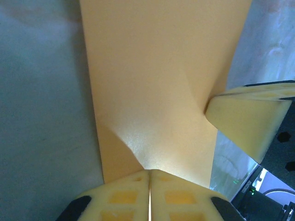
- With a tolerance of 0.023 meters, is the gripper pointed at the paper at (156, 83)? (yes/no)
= No
